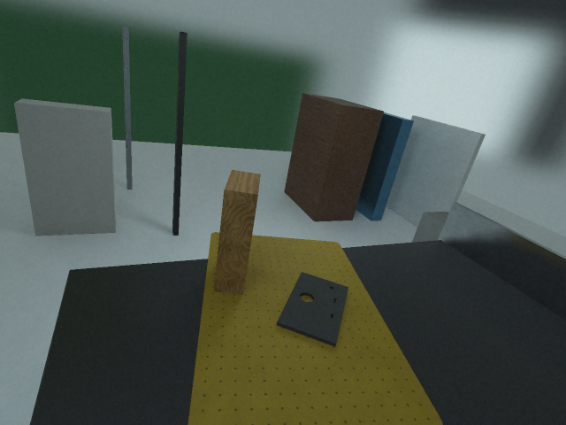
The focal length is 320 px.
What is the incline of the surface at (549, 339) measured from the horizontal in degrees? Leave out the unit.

0

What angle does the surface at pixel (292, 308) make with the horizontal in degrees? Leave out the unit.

0

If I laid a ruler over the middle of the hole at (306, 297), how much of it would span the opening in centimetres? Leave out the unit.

3.4

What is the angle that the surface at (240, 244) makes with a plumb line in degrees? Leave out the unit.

0

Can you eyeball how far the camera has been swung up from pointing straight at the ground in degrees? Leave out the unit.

66

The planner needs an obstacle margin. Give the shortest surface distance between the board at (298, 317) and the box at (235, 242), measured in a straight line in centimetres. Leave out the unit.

9.8

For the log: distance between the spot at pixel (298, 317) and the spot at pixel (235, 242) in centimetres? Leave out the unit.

20.8

